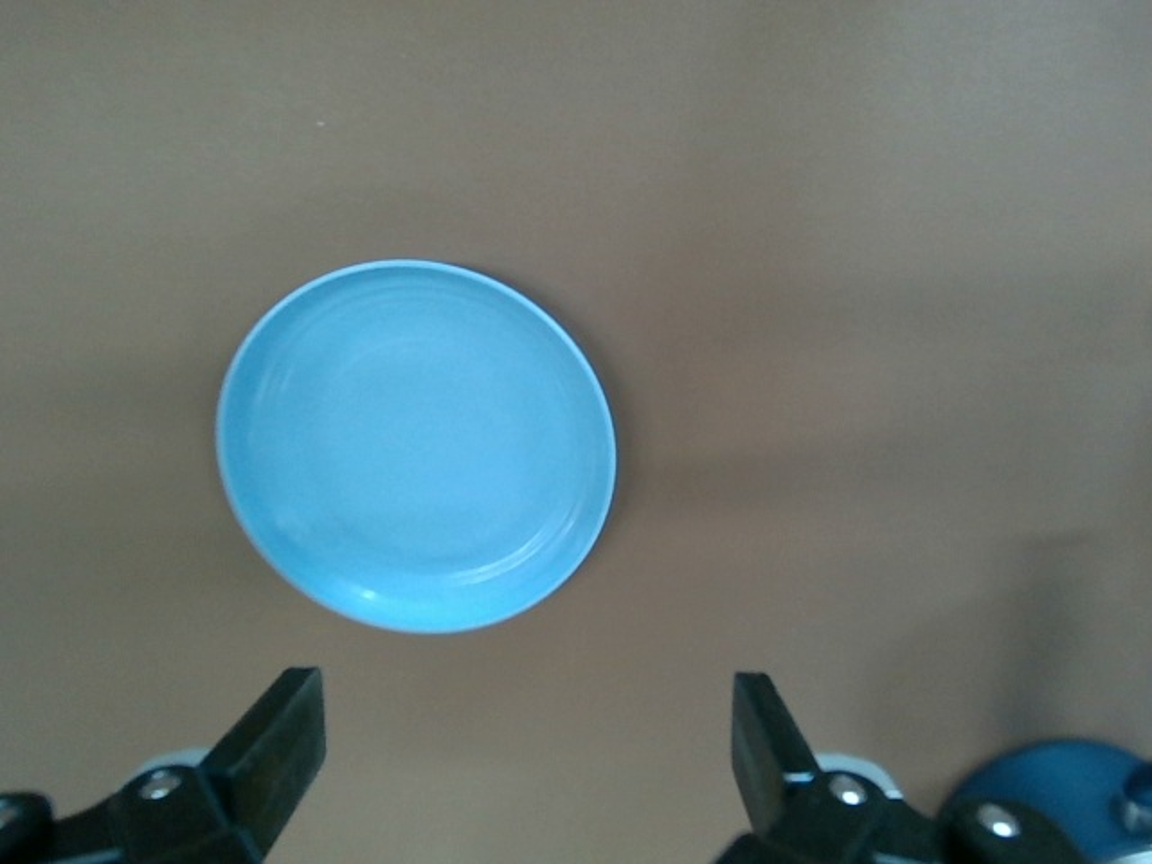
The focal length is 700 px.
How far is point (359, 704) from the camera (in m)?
0.423
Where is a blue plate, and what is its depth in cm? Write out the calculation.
Pixel: (418, 445)
Endpoints: (218, 446), (614, 446)
Span in pixels = 614 − 218 = 396 px
Real span ≈ 20.0 cm
Depth = focal length × real span ÷ span in pixels = 700 × 20.0 ÷ 396 = 35.4 cm
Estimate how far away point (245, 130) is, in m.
0.319
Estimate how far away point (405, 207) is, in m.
0.331
